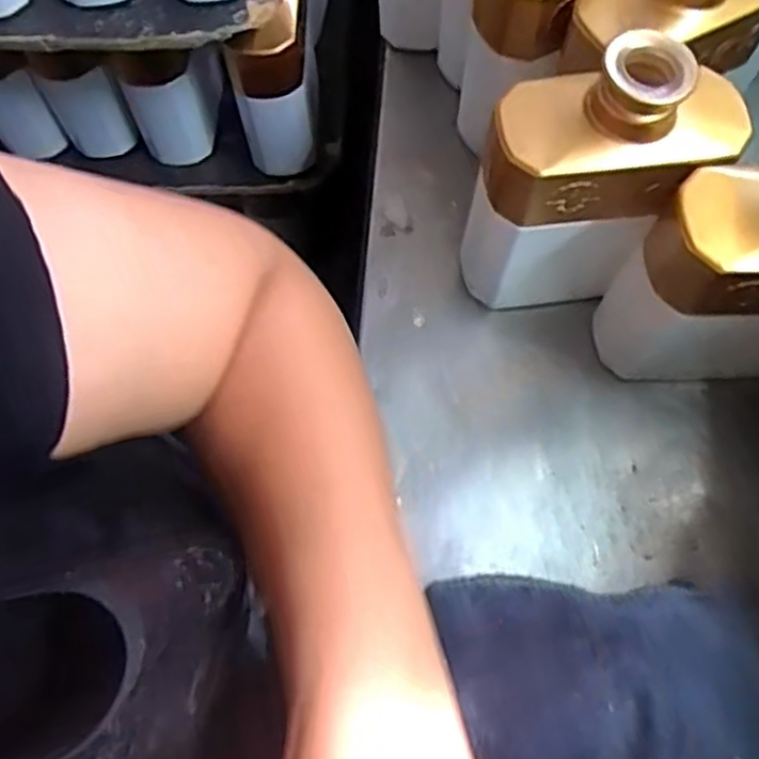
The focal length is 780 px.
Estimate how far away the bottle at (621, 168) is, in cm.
38.3
